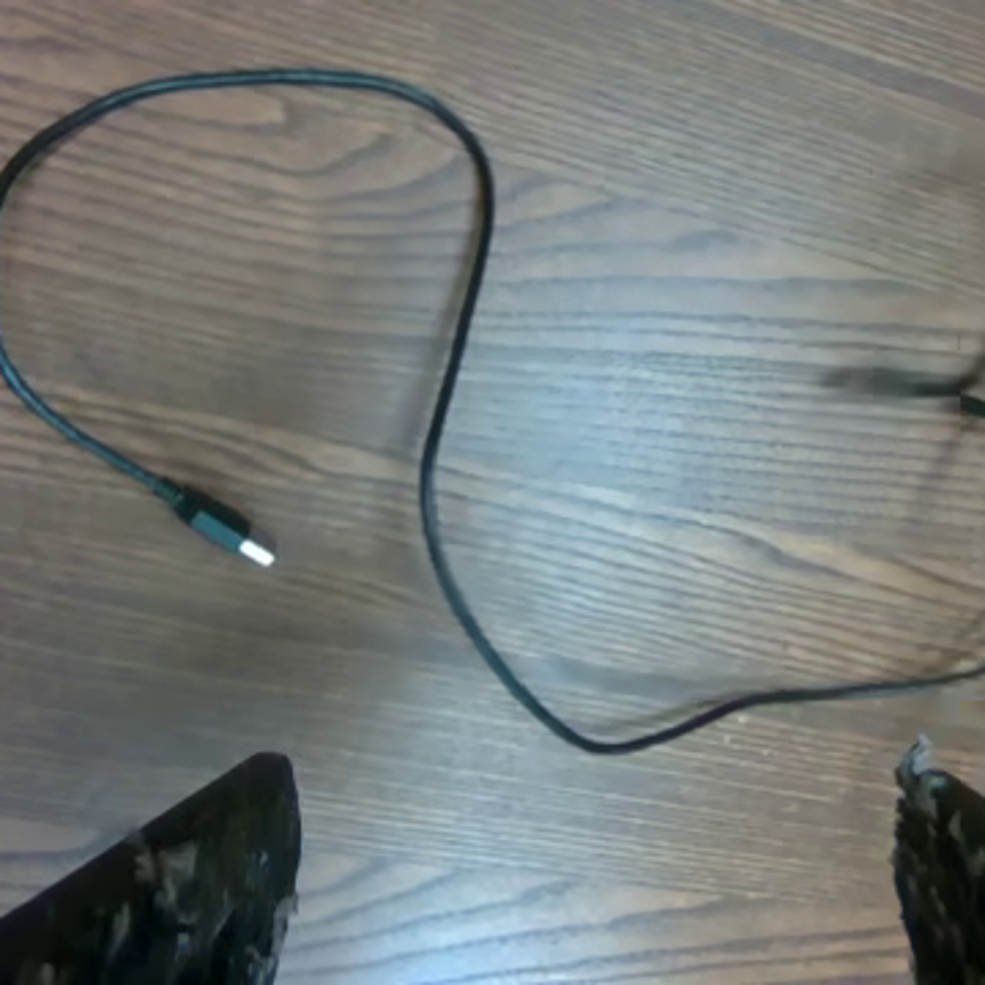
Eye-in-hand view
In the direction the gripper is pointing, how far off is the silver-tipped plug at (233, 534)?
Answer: roughly 21.1 centimeters
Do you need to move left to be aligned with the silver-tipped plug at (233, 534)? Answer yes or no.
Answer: yes
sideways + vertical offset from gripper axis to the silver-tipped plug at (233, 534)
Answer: left: 13.7 centimeters, then down: 8.2 centimeters
